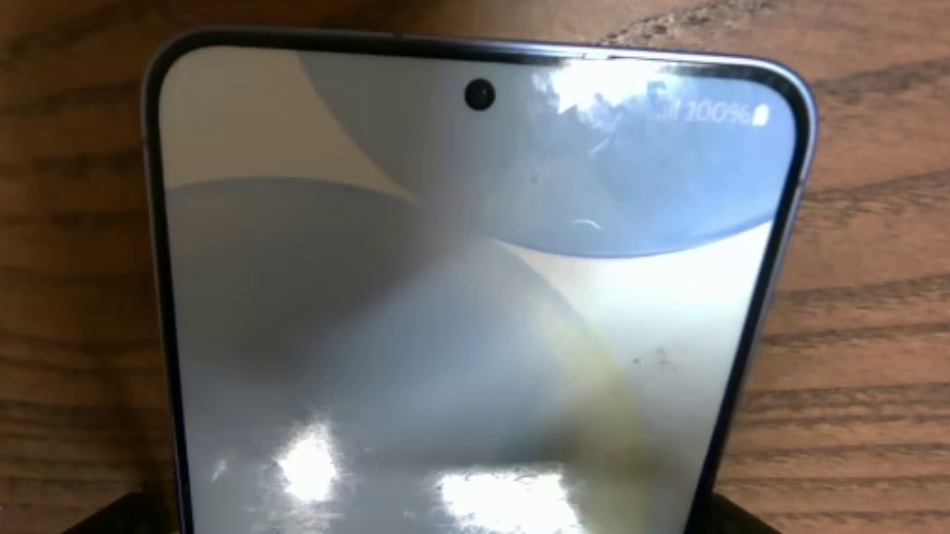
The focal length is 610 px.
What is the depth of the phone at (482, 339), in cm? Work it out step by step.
Actual span ~ 8.0 cm
Opposite edges: (164, 339), (756, 339)
Span in the image = 756 - 164 = 592 px
Depth = focal length * actual span / span in the image = 610 * 8.0 / 592 = 8.2 cm
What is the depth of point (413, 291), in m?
0.078
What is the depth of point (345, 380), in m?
0.083
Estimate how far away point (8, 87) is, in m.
0.077
